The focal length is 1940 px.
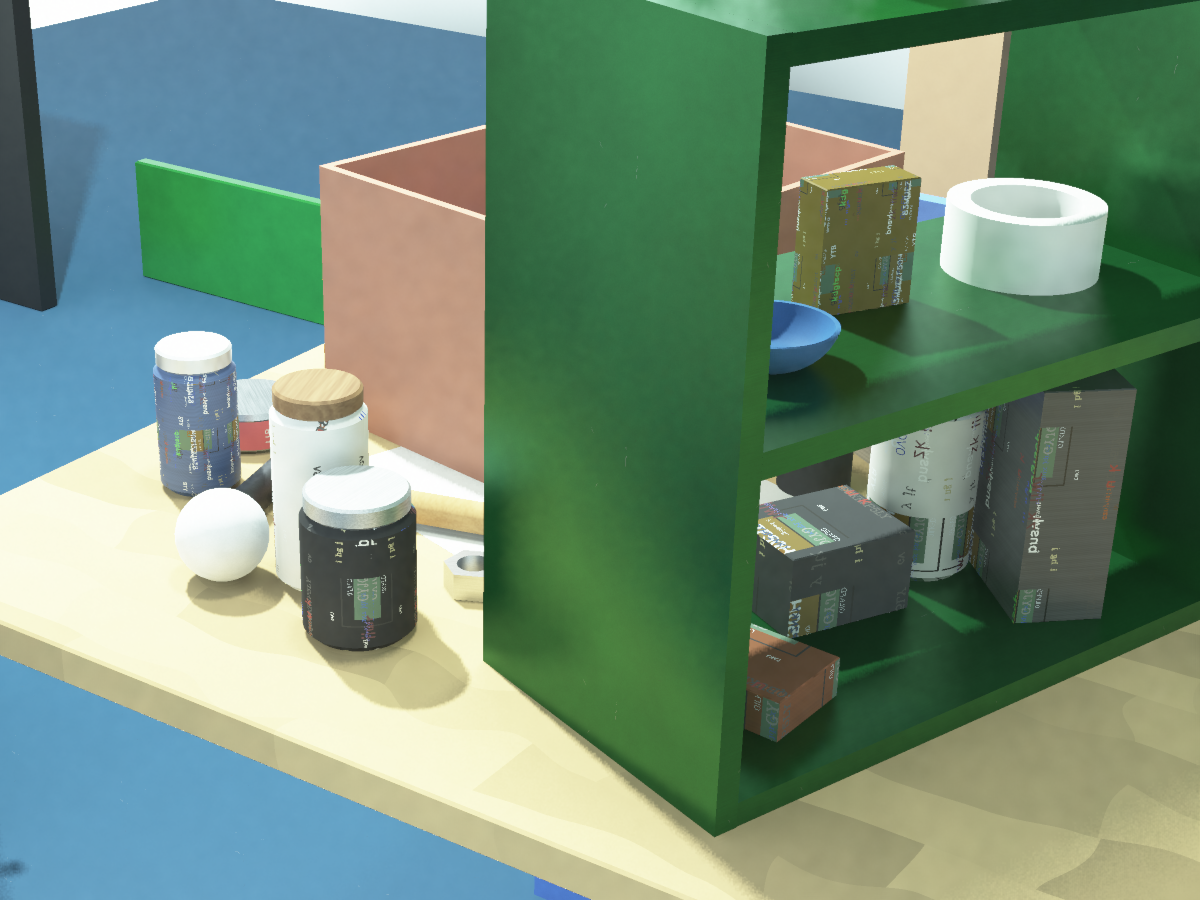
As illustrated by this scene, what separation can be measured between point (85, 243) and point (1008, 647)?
3.85 m

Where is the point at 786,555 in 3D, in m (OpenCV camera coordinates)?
(0.124, 0.070, 1.294)

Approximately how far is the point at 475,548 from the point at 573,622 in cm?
26.4

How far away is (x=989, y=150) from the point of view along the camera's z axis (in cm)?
290.0

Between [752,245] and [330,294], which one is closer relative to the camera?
[752,245]

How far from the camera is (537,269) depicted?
1.15m

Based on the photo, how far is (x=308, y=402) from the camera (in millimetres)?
1322

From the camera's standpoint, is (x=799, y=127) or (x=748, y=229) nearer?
(x=748, y=229)

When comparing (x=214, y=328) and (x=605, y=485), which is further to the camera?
(x=214, y=328)

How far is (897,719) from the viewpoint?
122.7 cm

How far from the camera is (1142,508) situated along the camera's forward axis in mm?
1415

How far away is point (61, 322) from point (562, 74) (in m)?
3.42

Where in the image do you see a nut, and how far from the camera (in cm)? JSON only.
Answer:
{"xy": [464, 575], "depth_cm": 137.4}

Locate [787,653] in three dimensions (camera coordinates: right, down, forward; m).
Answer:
(0.120, 0.130, 1.239)

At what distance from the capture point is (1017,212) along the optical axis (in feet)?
4.45

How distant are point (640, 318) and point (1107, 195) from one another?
462 mm

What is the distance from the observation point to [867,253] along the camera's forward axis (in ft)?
4.04

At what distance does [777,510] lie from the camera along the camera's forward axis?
1.35 metres
